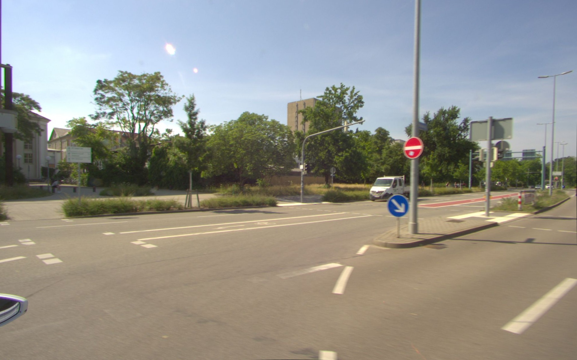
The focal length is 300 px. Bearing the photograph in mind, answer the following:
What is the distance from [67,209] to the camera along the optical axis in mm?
14668

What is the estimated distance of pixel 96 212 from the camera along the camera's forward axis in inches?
590

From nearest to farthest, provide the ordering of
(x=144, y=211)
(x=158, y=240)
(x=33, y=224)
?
(x=158, y=240), (x=33, y=224), (x=144, y=211)

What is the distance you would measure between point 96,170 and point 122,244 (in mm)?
44609

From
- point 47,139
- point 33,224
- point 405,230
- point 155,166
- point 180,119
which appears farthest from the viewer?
point 47,139

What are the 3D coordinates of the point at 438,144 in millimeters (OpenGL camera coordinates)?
(33652, 8849, -66527)

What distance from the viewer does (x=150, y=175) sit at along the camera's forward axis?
129 ft

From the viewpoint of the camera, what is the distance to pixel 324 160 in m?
44.7

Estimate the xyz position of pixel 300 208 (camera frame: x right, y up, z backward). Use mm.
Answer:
(806, -1518, -19802)

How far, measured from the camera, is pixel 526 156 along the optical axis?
5193 cm

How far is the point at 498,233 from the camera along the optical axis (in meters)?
9.42

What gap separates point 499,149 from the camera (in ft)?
44.6

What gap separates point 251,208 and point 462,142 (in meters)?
63.8

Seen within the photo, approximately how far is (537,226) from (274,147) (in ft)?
64.2

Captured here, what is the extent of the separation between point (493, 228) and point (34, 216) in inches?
771

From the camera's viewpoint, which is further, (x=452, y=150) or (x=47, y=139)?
(x=47, y=139)

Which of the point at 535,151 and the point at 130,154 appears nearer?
the point at 130,154

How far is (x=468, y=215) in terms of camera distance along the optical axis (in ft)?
48.6

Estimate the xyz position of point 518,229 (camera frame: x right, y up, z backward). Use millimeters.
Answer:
(8015, -1496, -10282)

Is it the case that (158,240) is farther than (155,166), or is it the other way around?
(155,166)

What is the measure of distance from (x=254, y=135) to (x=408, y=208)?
65.5ft

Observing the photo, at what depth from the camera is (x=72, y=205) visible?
1457cm

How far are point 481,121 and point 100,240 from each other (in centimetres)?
1648
